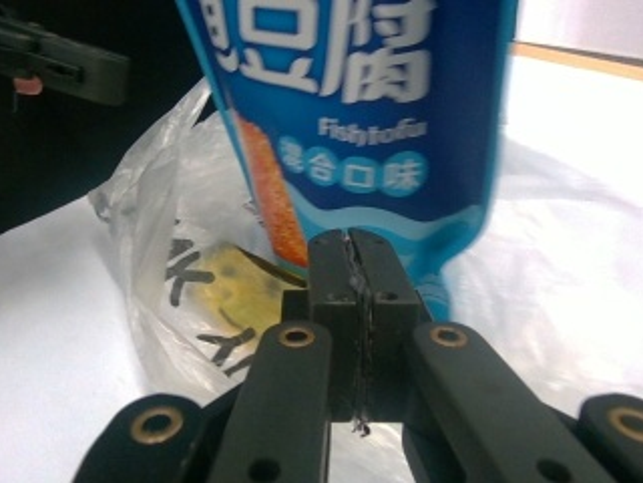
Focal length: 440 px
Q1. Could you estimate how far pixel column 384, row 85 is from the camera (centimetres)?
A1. 13.1 cm

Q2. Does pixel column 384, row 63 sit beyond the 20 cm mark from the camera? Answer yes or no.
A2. no

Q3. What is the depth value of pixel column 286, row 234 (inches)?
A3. 8.2 in

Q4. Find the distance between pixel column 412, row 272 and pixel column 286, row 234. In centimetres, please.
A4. 6.3 cm

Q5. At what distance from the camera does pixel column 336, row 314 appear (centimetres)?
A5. 8.0 cm

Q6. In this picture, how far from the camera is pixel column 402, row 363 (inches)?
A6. 3.1 in

